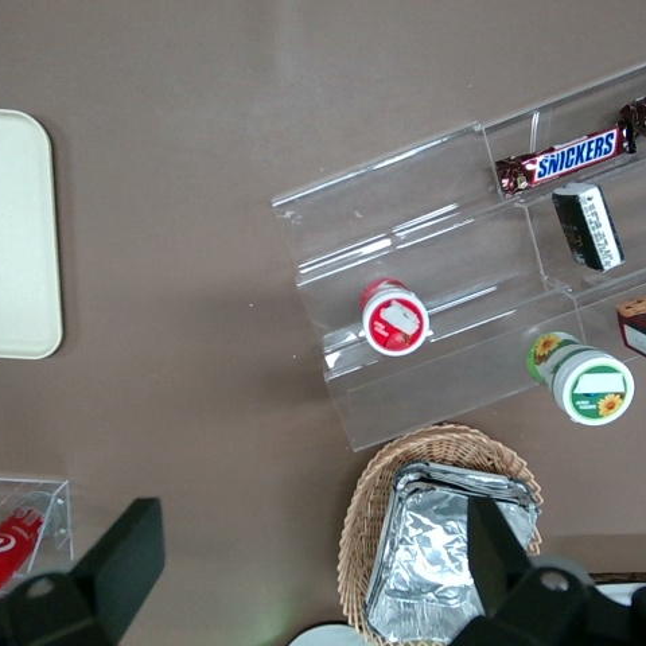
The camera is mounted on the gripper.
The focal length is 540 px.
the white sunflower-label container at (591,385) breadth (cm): 4.7
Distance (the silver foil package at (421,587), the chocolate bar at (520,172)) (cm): 43.2
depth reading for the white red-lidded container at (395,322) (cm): 40.5
